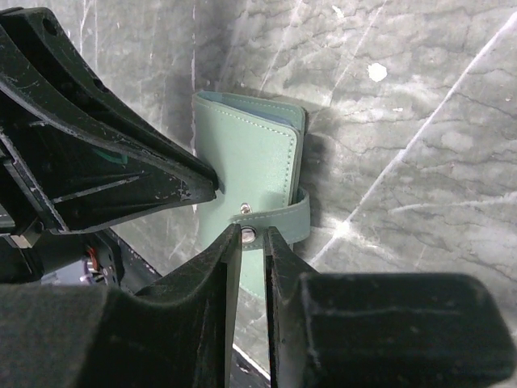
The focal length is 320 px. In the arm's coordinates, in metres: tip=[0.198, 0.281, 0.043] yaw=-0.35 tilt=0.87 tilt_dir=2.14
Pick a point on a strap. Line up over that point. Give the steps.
Strap: pixel (292, 220)
Going straight down, the gripper lands at: (258, 227)
Error right in the picture ~ 0.008 m
Error up in the picture ~ 0.002 m
Picture right, in the arm's axes = (cos(yaw), sin(yaw)) = (cos(-0.35), sin(-0.35)) = (0.939, -0.343)
Picture up, in the arm's axes = (-sin(yaw), cos(yaw)) = (0.343, 0.939)
Move = error right * picture right + error up * picture up = 0.008 * (0.939, -0.343) + 0.002 * (0.343, 0.939) = (0.008, -0.001) m
New position = tip + move = (0.198, 0.281) + (0.008, -0.001) = (0.206, 0.280) m
Length of the move = sqrt(0.008**2 + (-0.001)**2) = 0.008 m
Lined up before moving (within 0.02 m)? 0.008 < 0.02, so yes
